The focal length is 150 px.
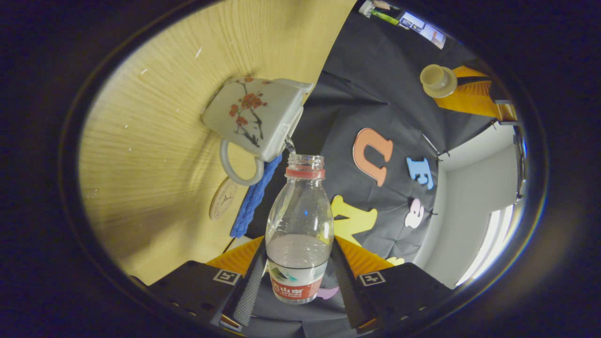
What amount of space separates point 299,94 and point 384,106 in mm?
1006

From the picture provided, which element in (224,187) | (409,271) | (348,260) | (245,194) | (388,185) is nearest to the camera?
(409,271)

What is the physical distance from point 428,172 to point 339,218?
3.327 ft

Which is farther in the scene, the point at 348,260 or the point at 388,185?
the point at 388,185

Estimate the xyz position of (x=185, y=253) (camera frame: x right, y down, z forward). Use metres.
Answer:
(-0.170, 0.120, 0.164)

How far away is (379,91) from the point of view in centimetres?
72.9

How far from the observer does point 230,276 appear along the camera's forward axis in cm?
6.8

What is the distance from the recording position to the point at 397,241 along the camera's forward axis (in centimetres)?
78.0

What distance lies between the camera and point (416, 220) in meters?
0.864

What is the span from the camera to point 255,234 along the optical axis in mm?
658

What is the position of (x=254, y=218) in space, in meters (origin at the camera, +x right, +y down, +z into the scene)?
(-0.196, 0.179, 0.674)

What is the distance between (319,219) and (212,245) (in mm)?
298

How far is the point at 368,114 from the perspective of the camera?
2.588 feet

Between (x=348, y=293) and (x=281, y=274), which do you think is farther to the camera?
(x=281, y=274)

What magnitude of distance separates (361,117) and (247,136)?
35.28 inches

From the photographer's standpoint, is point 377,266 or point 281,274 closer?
point 377,266

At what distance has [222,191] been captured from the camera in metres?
0.219

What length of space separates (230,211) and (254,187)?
11.8 cm

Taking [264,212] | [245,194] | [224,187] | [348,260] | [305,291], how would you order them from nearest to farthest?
[348,260], [305,291], [224,187], [245,194], [264,212]

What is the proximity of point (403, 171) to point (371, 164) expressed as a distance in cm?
33.6

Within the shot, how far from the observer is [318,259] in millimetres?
113

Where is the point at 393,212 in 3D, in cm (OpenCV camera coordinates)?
(60.0, 20.7, 81.8)

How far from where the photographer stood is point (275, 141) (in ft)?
0.372
